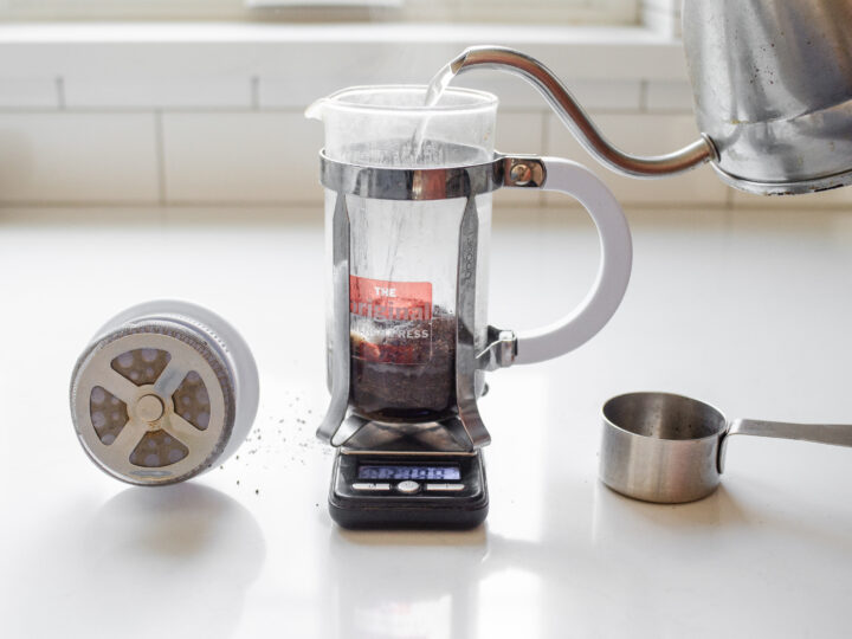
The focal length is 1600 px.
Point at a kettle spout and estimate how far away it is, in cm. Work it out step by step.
Pixel: (581, 117)
Edge pixels: (463, 51), (681, 172)
Size in the image = sqrt((681 - 463)^2 + (172 - 51)^2) = 249 px
True size ≈ 11.1 cm
Depth = focal length * true size / size in the image = 1600 * 11.1 / 249 = 71.3 cm
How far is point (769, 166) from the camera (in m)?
0.71
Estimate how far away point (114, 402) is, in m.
0.70
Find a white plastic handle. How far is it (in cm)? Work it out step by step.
Pixel: (607, 269)
Edge pixels: (567, 352), (598, 179)
Size in the image = sqrt((598 - 567)^2 + (352 - 179)^2) = 176 px
True size ≈ 7.9 cm
Depth = focal length * true size / size in the image = 1600 * 7.9 / 176 = 71.8 cm
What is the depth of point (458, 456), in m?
0.71
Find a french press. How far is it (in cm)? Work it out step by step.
Pixel: (431, 277)
Edge pixels: (417, 504), (449, 89)
Size in the image = sqrt((449 - 417)^2 + (504 - 89)^2) = 416 px
True size ≈ 18.5 cm
Depth = focal length * true size / size in the image = 1600 * 18.5 / 416 = 71.2 cm
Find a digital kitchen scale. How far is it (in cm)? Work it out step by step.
Pixel: (407, 479)
Edge pixels: (331, 476), (485, 483)
Size in the image = sqrt((485 - 331)^2 + (483 - 476)^2) = 154 px
True size ≈ 6.7 cm
Depth = focal length * true size / size in the image = 1600 * 6.7 / 154 = 69.6 cm
